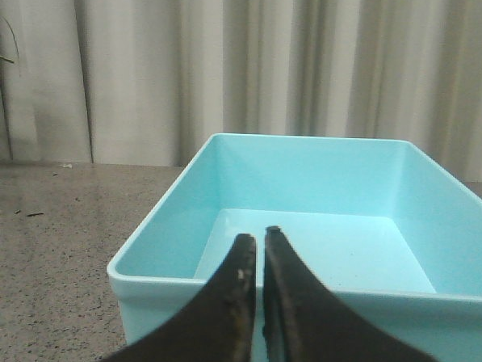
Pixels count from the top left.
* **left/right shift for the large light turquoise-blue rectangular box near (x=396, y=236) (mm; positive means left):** -156
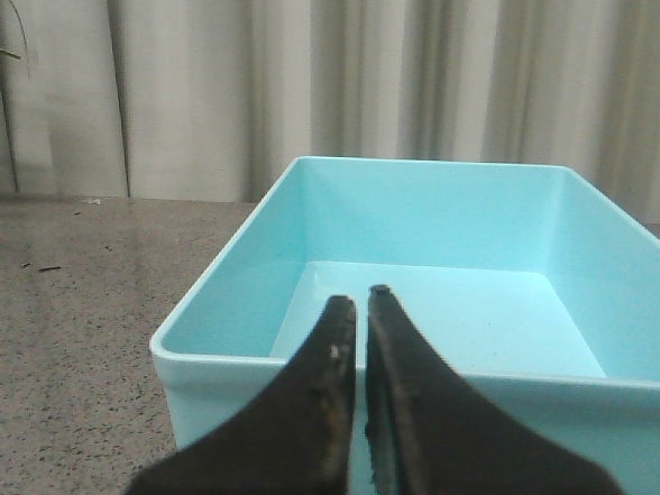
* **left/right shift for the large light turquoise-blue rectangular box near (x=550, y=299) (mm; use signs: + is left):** -156
